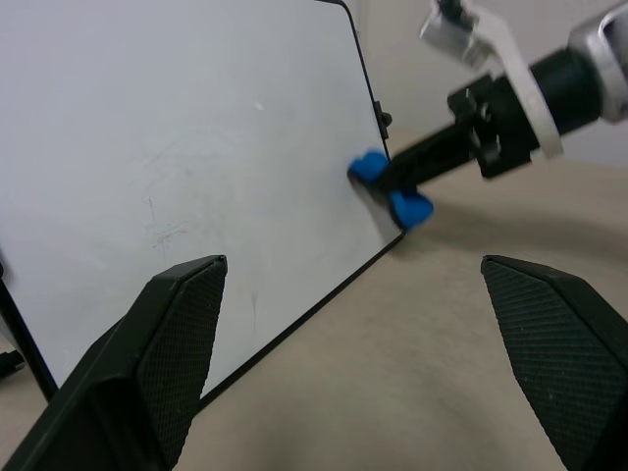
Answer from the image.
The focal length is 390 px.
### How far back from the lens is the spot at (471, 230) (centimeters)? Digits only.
35.4

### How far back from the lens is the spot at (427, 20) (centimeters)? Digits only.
24.0

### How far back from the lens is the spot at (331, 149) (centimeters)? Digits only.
28.0

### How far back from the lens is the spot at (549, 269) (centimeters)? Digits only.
8.4

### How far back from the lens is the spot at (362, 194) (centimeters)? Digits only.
30.4

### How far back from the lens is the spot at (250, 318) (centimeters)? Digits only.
20.9

